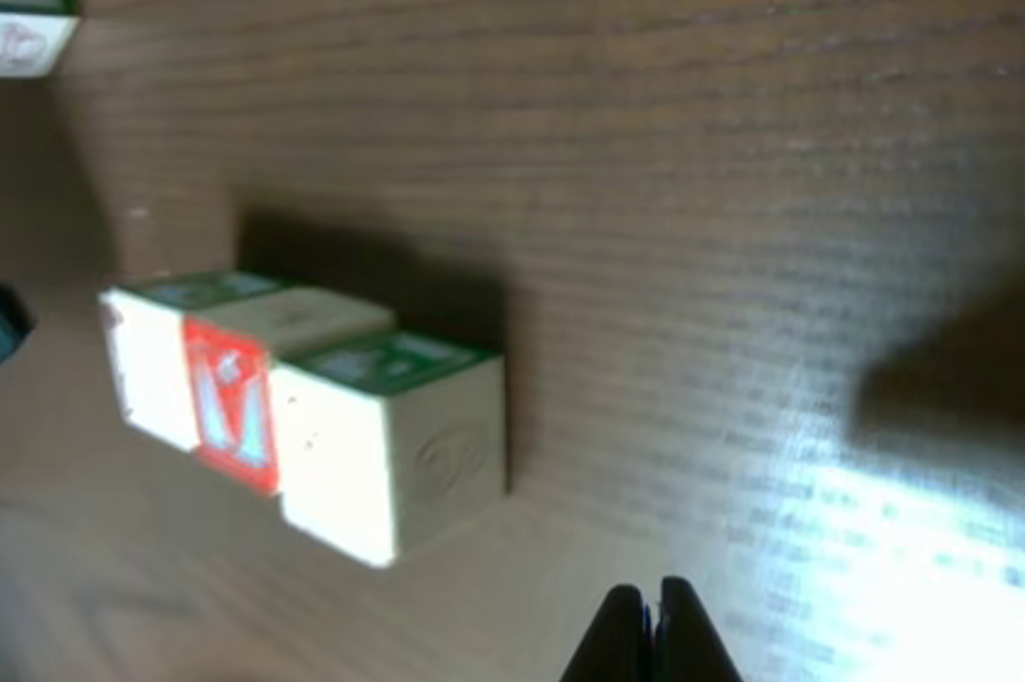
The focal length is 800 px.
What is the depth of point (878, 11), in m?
0.10
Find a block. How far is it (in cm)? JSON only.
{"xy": [388, 397], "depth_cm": 12.7}
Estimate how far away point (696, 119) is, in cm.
11.5
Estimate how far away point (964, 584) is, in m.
0.11
